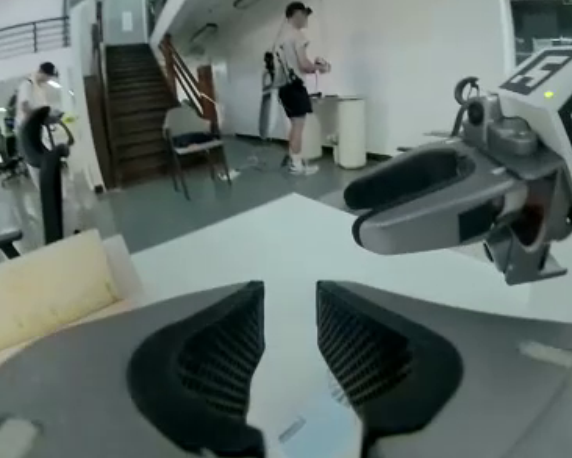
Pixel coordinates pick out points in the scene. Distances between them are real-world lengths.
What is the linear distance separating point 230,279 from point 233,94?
4788mm

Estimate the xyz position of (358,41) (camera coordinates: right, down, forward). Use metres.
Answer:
(0.806, -1.956, 1.920)

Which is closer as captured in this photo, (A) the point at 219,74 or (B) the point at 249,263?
(B) the point at 249,263

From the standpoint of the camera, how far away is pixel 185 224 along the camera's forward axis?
164.7 cm

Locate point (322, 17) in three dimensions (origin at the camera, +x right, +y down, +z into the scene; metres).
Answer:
(0.457, -2.459, 2.038)

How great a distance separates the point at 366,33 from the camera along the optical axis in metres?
1.815

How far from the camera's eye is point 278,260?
0.436m

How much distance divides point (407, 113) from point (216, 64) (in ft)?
14.276

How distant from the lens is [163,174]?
2.720 m

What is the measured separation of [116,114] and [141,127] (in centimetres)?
54.9

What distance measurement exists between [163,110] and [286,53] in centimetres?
277.5

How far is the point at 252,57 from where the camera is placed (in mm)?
3273

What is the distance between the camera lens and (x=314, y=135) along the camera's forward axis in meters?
2.601

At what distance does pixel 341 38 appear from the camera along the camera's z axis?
6.677 ft

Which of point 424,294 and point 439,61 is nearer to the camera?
point 424,294

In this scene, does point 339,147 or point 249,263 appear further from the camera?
point 339,147

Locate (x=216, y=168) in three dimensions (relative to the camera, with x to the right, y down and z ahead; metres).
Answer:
(-0.861, -0.726, 2.750)

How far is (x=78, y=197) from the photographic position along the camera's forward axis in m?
2.178

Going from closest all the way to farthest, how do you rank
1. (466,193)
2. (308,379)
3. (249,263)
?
(466,193)
(308,379)
(249,263)

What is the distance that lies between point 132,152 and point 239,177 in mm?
1779

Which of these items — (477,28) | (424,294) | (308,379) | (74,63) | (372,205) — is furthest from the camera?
(74,63)

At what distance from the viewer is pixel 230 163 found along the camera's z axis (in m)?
2.947

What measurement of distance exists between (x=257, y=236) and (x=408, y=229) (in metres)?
0.411
